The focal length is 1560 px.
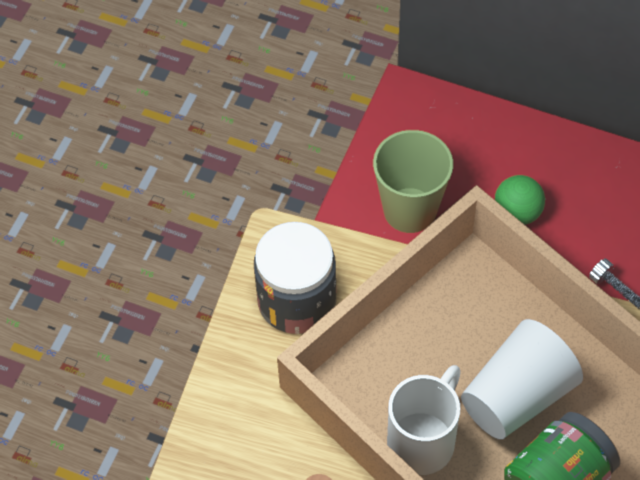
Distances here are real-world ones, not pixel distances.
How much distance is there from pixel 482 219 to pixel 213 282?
1.150 m

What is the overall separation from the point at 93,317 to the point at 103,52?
23.09 inches

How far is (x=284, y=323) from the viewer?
5.536 ft

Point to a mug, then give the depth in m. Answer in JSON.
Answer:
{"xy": [424, 418], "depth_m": 1.651}

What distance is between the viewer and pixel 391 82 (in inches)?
73.95

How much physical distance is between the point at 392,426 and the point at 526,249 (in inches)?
10.44

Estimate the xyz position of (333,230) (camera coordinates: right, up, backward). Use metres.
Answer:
(0.015, 0.011, -1.776)

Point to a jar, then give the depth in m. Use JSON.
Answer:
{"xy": [295, 277], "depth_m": 1.627}

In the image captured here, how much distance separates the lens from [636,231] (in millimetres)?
1769

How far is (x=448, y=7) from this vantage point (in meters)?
1.866

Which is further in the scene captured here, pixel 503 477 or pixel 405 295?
pixel 405 295

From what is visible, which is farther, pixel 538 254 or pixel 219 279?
pixel 219 279

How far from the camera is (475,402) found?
63.00 inches

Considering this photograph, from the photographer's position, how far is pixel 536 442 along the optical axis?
1570mm

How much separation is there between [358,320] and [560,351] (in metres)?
0.223

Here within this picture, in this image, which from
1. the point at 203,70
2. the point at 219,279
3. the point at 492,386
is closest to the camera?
the point at 492,386

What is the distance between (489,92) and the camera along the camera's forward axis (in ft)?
6.484

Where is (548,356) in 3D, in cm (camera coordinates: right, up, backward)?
(23.4, -11.9, -159.6)

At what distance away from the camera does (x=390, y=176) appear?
1.767 metres
